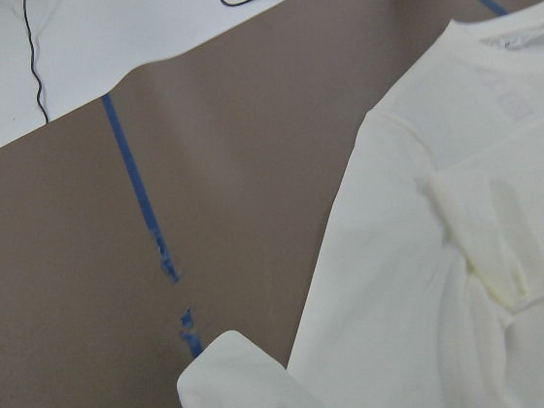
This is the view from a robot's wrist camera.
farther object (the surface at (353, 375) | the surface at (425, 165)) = the surface at (425, 165)
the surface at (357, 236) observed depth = 37.0 centimeters
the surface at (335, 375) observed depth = 32.1 centimeters
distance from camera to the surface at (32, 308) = 40.2 centimeters
